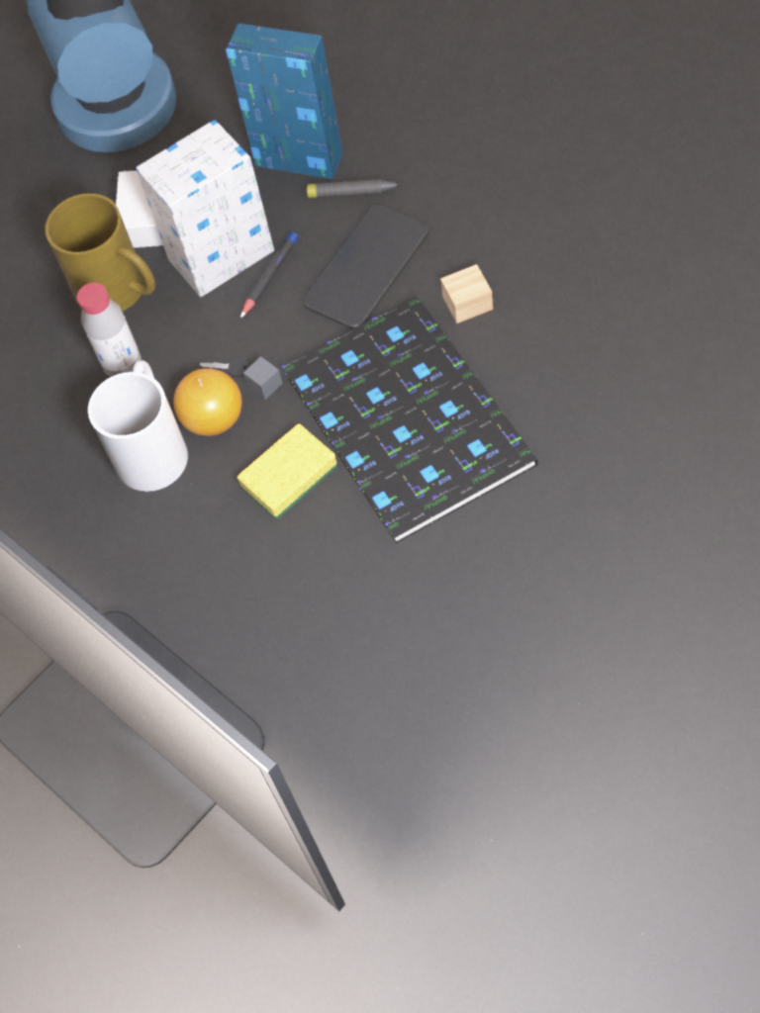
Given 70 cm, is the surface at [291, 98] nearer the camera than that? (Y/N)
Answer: N
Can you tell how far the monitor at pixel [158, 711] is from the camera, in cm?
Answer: 109 cm
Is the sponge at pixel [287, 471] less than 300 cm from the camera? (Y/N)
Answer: Y
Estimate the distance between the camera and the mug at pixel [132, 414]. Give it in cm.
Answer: 156 cm
